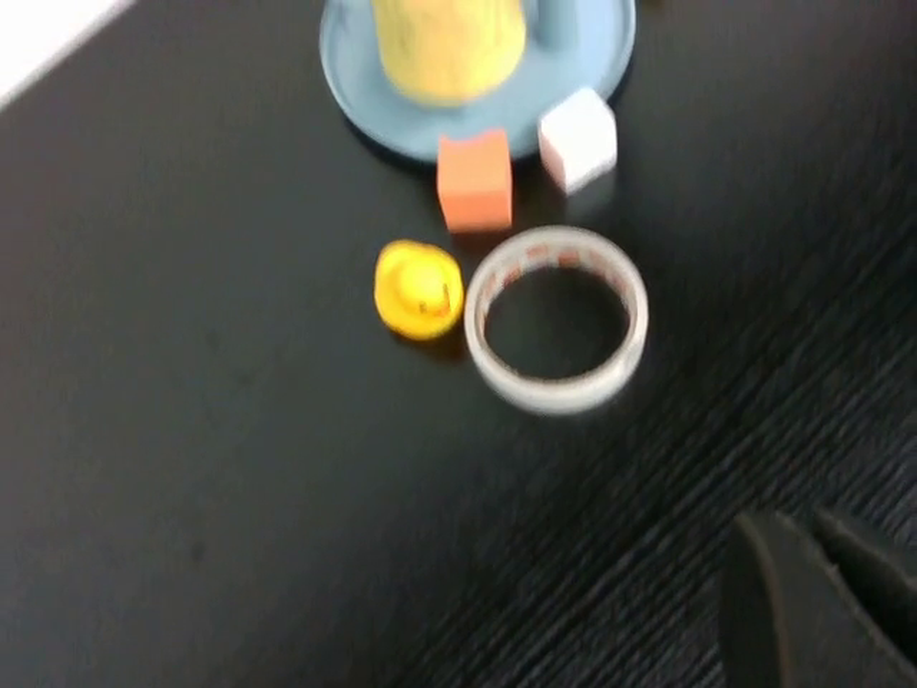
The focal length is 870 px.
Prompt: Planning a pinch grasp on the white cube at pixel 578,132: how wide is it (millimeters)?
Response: The true width of the white cube at pixel 578,132 is 46 millimeters.

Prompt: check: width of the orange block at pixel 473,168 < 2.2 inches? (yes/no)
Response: yes

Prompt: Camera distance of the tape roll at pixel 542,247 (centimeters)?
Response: The tape roll at pixel 542,247 appears at a camera distance of 47.8 centimeters.

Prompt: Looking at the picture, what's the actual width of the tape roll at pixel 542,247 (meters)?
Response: The estimated width of the tape roll at pixel 542,247 is 0.094 meters.

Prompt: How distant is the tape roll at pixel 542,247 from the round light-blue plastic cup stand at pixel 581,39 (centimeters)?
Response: Measured in 3D, the distance from the round light-blue plastic cup stand at pixel 581,39 to the tape roll at pixel 542,247 is 15.9 centimeters.

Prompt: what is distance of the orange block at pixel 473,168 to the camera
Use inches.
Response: The distance from the camera to the orange block at pixel 473,168 is 18.9 inches.

